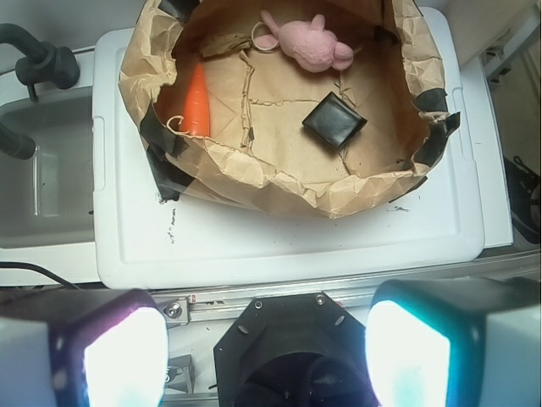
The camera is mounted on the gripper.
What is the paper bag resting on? The paper bag is on a white plastic lid or tray.
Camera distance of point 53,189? Approximately 12 in.
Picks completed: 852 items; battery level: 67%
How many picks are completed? 852 items
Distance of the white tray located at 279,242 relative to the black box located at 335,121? Approximately 5 in.
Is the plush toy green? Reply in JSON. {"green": false, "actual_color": "pink"}
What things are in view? A brown paper bag, an orange carrot, a pink plush toy, a black block, a white lid or tray, a grey sink and a dark tap are in view.
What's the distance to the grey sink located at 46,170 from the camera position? Approximately 12 in.
